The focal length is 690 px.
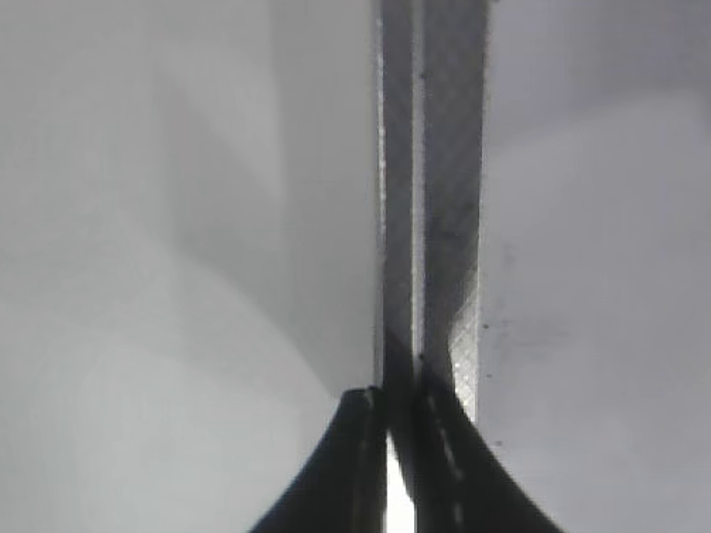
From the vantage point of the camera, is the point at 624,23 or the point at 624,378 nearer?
the point at 624,23

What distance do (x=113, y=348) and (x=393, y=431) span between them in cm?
4.9

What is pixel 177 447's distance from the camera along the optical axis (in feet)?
0.412

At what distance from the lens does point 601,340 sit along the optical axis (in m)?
0.117

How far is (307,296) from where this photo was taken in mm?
115

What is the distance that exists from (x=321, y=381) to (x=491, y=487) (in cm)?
4.3

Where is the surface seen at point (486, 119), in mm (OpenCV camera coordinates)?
(20, -22, 103)

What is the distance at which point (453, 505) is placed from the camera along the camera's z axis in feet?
0.266

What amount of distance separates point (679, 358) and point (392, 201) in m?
0.057

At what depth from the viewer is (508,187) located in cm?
10.7

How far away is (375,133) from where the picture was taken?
0.105 metres

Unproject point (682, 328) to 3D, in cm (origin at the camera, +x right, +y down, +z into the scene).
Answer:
(5.5, 1.1, 11.6)

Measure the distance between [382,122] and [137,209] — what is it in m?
0.041

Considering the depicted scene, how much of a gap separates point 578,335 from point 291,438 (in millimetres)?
53

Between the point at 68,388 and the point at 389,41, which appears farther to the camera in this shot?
the point at 68,388

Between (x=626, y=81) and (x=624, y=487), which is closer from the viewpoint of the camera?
(x=626, y=81)

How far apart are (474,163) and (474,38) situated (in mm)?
18

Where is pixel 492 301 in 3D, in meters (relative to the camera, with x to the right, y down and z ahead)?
(0.023, 0.006, 0.114)

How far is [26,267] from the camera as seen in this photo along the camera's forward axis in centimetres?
11.4

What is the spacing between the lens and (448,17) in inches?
3.84

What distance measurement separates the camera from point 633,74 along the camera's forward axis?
10.0 cm
